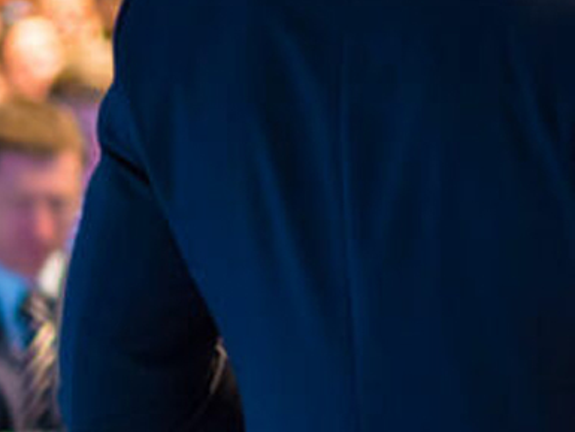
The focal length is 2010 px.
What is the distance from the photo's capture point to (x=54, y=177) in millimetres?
3429

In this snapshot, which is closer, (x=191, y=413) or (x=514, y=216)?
(x=514, y=216)

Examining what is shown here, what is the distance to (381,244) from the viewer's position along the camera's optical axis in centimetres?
132

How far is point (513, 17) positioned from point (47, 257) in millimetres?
2201

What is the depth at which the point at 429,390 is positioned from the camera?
4.31ft

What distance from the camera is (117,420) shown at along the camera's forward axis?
4.94 feet

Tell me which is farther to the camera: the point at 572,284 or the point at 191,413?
the point at 191,413

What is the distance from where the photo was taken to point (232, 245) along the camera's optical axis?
1.39 m

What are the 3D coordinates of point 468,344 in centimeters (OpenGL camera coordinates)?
(12, -8, -130)

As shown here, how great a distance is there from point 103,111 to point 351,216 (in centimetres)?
24

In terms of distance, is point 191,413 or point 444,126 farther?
point 191,413

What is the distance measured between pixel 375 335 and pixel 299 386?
0.08 m

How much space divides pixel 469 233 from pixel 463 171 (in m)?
0.04

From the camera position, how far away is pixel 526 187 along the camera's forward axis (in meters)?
1.27

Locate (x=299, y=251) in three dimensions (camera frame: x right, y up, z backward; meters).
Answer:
(0.01, -0.02, -1.35)

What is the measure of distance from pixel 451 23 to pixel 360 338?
0.22m

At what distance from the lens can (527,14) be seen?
1.28 m

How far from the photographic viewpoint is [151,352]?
1487 millimetres

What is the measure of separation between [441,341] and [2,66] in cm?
511

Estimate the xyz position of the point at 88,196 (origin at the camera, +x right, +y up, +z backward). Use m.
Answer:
(-0.14, 0.01, -1.49)

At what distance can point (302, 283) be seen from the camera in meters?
1.36
